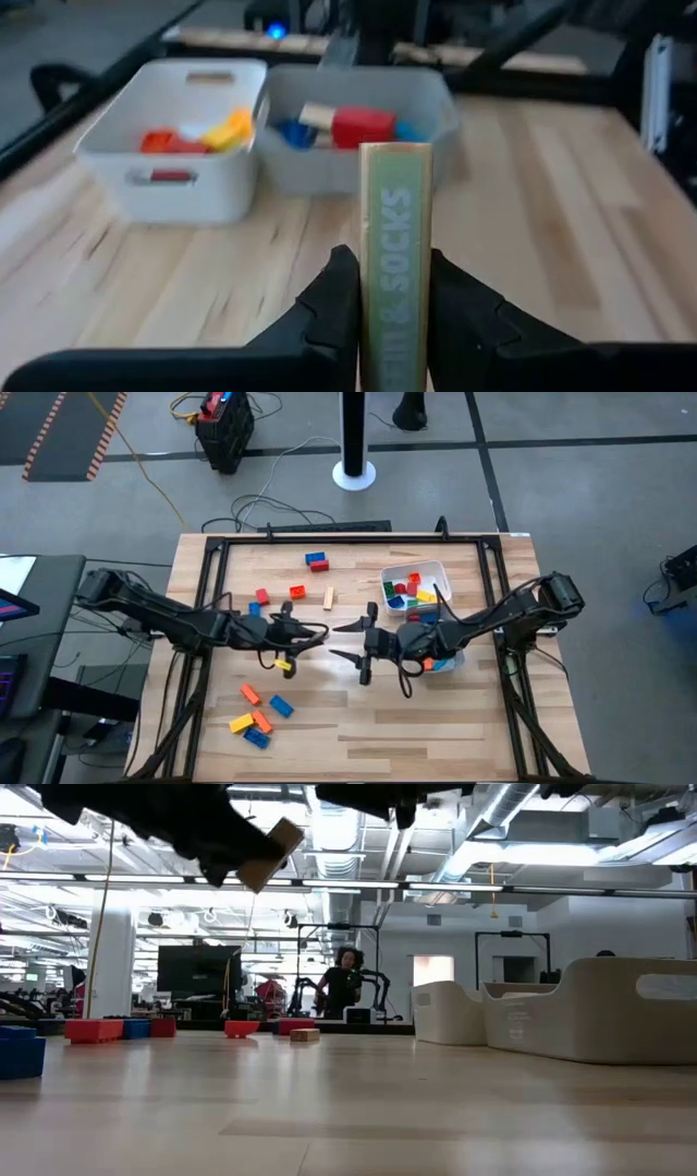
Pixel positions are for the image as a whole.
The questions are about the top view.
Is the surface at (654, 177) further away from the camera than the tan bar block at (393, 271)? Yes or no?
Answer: Yes
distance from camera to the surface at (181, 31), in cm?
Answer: 75.8 cm
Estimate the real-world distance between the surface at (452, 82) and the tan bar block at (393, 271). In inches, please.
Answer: 22.4 in
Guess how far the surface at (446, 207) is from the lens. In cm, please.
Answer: 40.5 cm
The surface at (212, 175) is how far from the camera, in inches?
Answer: 12.9 in
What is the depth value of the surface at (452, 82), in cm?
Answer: 59.7 cm
